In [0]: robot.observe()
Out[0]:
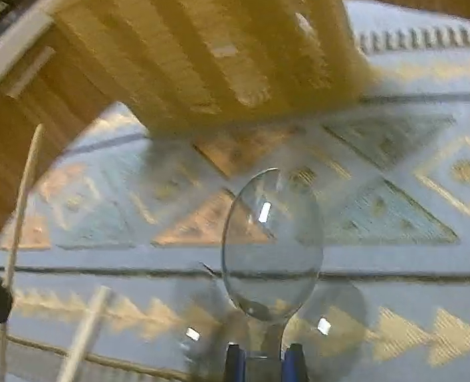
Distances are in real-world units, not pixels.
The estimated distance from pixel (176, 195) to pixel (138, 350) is 11.4 centimetres.
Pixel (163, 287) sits 25.0 centimetres from the camera.
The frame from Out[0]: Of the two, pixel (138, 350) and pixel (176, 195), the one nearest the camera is pixel (138, 350).
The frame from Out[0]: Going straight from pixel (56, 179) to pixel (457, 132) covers 36.0 centimetres.
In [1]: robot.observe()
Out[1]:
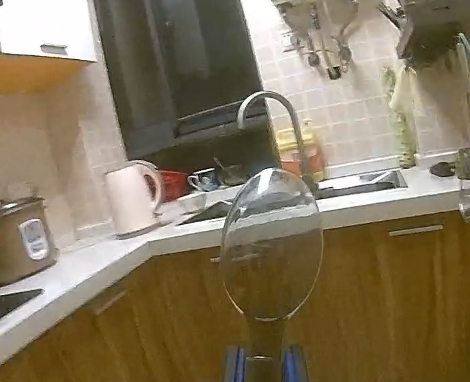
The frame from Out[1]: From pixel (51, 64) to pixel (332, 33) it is 105.1 centimetres.
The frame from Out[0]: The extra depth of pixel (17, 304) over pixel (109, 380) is 8.5 centimetres.
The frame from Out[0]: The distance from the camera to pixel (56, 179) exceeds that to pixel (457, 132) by 16.5 centimetres.
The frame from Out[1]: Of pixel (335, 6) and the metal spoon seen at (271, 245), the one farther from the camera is pixel (335, 6).
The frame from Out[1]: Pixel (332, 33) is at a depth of 147.6 centimetres.
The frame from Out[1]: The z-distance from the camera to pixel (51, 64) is 137.0 centimetres.
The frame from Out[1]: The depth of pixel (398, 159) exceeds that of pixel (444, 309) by 49.4 centimetres.
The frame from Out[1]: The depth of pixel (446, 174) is 112.0 centimetres.
